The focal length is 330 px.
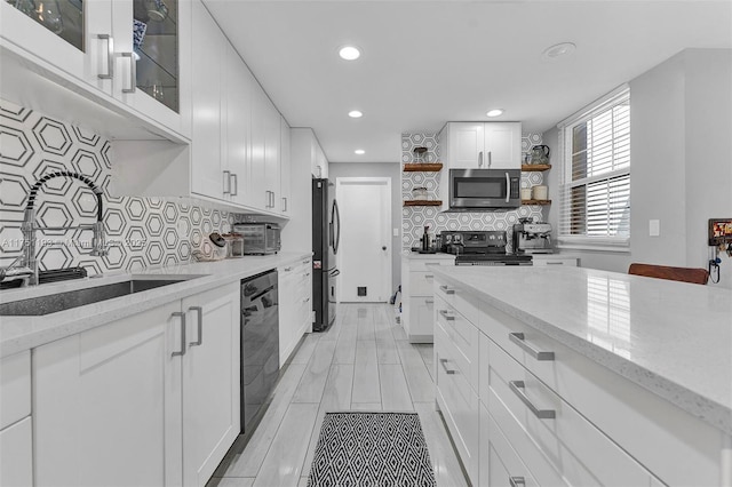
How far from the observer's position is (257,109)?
277 centimetres

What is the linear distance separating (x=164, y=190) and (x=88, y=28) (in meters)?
0.73

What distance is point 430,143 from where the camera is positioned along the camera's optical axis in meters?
4.20

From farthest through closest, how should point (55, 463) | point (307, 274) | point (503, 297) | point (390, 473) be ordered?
point (307, 274), point (390, 473), point (503, 297), point (55, 463)

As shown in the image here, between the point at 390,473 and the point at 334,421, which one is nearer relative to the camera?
the point at 390,473

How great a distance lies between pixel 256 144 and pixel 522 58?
7.08 feet

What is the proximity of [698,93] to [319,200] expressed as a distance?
3305 mm

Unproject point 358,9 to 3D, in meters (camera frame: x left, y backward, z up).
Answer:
(0.04, -1.92, 1.35)

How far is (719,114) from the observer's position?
7.75ft

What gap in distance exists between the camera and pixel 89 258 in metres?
1.52

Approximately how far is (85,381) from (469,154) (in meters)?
3.74

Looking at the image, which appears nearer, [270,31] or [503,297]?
[503,297]

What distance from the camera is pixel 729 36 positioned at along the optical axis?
221cm

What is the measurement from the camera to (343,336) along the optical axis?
12.0ft

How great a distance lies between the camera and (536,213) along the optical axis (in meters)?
4.25

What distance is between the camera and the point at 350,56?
2385 mm

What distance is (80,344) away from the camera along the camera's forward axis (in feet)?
2.49

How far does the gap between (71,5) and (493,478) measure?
6.82 ft

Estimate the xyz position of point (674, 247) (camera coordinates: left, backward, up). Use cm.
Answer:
(-232, -249, -3)

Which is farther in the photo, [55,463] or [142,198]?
[142,198]

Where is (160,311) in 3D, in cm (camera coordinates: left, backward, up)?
(66, -106, -22)

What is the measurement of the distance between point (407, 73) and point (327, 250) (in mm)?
2004

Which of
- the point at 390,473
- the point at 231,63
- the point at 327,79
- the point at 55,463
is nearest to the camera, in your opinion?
the point at 55,463
